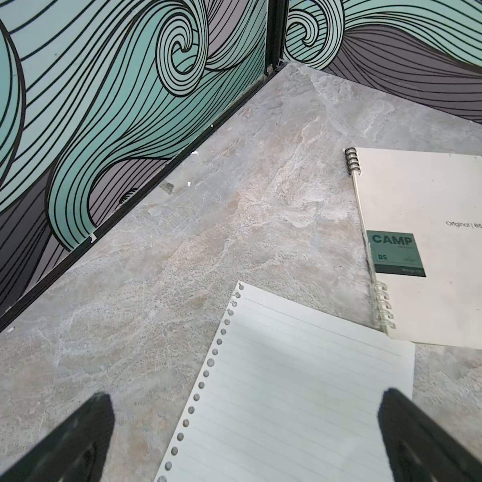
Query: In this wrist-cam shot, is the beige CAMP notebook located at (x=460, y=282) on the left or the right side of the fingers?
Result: right
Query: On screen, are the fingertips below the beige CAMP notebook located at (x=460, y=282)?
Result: yes
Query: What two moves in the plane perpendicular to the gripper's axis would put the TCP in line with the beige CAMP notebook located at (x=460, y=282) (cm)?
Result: 23.2cm to the right; 7.5cm down
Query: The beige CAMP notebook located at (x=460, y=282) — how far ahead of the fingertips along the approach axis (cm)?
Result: approx. 18.1cm
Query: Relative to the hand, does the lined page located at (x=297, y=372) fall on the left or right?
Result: right
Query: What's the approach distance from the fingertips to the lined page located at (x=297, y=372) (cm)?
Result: approx. 10.7cm
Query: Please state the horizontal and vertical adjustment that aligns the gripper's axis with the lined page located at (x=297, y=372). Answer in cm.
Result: 4.7cm to the right; 11.7cm down
